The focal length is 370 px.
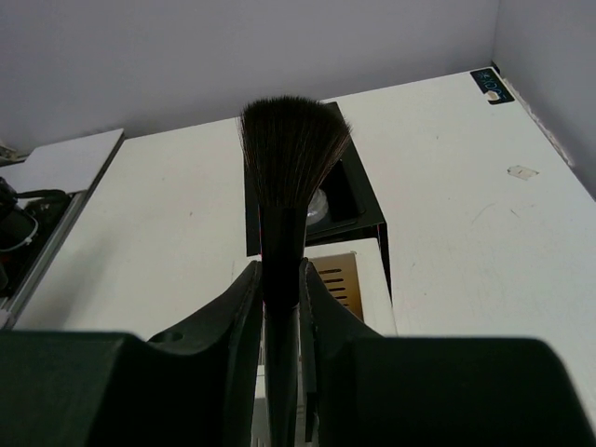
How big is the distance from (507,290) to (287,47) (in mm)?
528

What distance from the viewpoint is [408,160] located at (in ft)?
1.640

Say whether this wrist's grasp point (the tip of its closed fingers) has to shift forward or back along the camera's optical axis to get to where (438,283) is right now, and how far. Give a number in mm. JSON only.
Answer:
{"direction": "forward", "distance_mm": 217}

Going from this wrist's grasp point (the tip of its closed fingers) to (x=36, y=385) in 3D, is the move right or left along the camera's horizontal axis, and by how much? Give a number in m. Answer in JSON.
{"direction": "left", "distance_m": 0.016}

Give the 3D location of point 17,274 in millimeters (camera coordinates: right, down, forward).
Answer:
(-403, 65, 517)

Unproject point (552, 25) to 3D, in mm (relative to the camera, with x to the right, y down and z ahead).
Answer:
(321, -256, 455)

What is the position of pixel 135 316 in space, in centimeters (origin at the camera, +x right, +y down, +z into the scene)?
(-19.1, 10.2, 42.6)

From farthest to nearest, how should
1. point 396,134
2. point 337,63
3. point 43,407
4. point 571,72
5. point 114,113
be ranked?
point 114,113 > point 337,63 > point 396,134 > point 571,72 > point 43,407

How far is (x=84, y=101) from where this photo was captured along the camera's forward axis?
0.719 metres

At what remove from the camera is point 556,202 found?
0.398m

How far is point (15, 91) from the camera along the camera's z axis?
707 mm

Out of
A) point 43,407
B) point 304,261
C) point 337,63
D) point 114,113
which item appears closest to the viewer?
point 43,407

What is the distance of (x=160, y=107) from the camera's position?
2.388 feet

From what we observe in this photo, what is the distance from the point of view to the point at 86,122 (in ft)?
2.472

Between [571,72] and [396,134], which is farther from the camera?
[396,134]

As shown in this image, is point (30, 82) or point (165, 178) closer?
point (165, 178)

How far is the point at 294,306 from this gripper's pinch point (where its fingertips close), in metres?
0.017

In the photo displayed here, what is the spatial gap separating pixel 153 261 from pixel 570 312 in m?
0.464

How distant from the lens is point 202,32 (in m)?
0.624

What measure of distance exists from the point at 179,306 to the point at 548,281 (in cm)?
38.5

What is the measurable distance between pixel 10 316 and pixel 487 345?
1.958 ft

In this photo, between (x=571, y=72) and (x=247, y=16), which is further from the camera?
(x=247, y=16)

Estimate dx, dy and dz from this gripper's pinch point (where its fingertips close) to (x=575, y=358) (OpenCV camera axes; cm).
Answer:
(23.2, 8.8, 14.4)

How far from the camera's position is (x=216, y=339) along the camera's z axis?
72 millimetres

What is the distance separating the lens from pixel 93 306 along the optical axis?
1.482 ft

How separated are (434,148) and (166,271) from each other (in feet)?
1.300

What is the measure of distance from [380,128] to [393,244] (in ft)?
0.766
